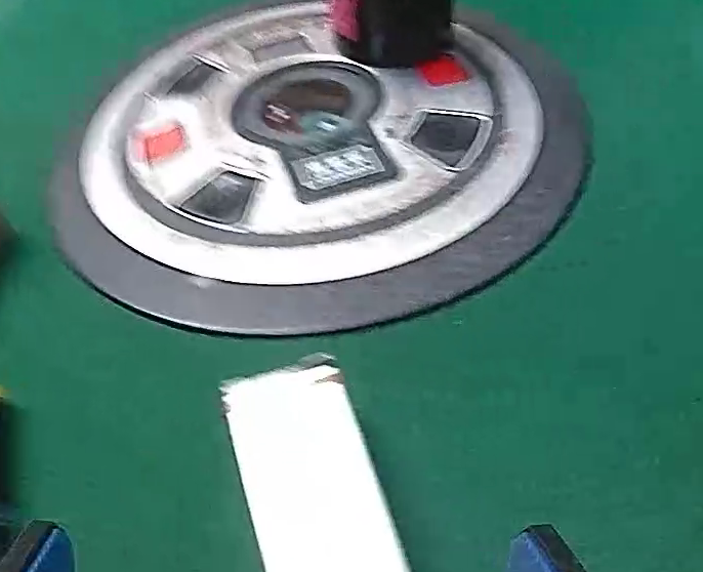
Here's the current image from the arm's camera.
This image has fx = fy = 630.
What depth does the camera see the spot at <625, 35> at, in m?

0.276 metres.

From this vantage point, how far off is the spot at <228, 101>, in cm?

25.7 centimetres.

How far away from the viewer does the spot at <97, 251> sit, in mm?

211 millimetres.

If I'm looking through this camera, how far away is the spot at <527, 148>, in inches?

8.8 inches.

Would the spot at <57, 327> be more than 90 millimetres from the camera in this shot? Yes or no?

Yes.

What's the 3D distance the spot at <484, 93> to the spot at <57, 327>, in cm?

18.5 centimetres.

